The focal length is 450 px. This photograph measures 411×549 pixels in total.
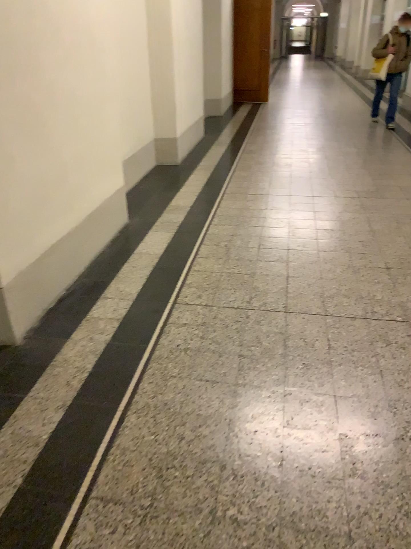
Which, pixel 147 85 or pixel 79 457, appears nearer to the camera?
pixel 79 457

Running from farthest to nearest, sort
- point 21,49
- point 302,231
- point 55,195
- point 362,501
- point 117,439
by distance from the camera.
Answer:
point 302,231, point 55,195, point 21,49, point 117,439, point 362,501

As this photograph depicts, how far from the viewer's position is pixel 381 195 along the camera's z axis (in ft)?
13.6

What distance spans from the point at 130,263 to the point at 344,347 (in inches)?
57.1

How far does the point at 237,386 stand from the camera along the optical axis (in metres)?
1.90

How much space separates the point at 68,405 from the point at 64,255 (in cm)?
108

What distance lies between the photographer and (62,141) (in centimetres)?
251

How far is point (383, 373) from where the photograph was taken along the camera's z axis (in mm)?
1975

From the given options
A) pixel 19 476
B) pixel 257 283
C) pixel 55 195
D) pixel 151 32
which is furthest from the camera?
pixel 151 32

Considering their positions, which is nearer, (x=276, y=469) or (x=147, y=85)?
(x=276, y=469)

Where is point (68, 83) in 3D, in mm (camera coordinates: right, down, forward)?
(-760, -1031, 2539)

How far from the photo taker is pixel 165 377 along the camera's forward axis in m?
1.97

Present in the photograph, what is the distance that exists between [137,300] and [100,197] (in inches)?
38.8

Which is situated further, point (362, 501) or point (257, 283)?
point (257, 283)

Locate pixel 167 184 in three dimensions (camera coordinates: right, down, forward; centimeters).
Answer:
(-38, -85, 461)

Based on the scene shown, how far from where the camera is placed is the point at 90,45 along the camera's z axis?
2738 millimetres

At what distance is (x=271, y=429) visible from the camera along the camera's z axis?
1.69 m

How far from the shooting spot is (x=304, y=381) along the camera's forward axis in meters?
1.93

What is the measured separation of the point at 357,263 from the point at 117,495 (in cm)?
206

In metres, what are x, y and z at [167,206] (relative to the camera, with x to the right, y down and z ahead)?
(-0.33, -0.55, 4.00)

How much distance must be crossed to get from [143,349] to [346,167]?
368 centimetres

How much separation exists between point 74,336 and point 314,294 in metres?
1.32

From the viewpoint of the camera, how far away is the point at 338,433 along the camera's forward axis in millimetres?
1675
